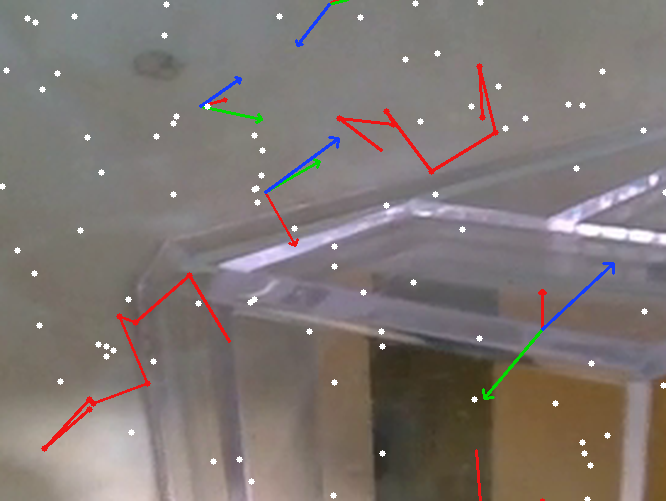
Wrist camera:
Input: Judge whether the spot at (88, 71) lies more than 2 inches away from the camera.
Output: yes
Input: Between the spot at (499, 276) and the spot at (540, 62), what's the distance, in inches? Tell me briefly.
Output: Approximately 1.5 inches.
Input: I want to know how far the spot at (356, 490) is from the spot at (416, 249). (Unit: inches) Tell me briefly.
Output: 1.1 inches
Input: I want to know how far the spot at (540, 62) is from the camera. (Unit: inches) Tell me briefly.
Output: Looks like 4.9 inches.
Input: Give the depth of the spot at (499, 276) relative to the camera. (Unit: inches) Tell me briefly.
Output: Roughly 3.9 inches from the viewpoint.
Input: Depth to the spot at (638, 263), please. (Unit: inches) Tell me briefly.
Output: I'd estimate 3.8 inches.
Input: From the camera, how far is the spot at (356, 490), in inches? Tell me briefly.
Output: It's about 4.3 inches away.
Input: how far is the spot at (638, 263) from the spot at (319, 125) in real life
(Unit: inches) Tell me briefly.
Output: I get 1.4 inches.
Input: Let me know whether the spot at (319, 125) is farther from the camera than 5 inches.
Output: no
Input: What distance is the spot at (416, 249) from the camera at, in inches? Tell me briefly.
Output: It's 4.1 inches away.
